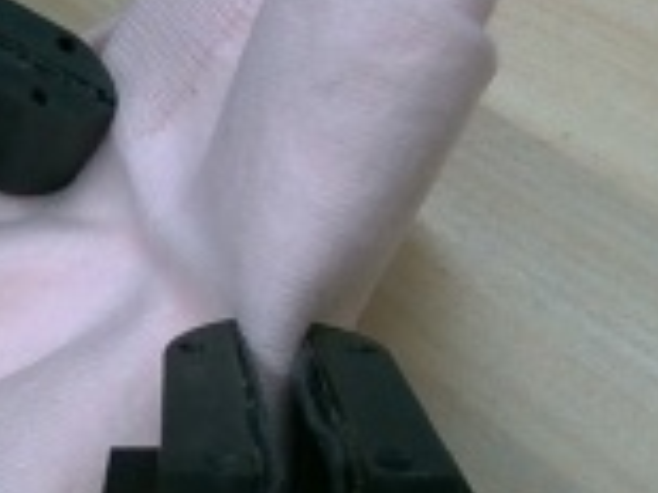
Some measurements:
The z-distance from the camera to pixel (40, 23) is 13.6 centimetres.
The depth offset of pixel (439, 282) relative to pixel (299, 350) is 5.3 centimetres.
Between the standing ridge at (290, 155) and pixel (515, 40), the one more in the foreground is the standing ridge at (290, 155).
In this image, the depth of pixel (553, 197) is roughly 15.3 centimetres.
From the lens, pixel (129, 240) is about 12.4 centimetres away.
Looking through the camera, pixel (235, 223) is about 9.9 centimetres away.
The distance of pixel (40, 23) from the standing ridge at (290, 155) is about 6.2 centimetres.
The estimated distance from pixel (553, 197) to pixel (129, 240) is 6.9 centimetres.
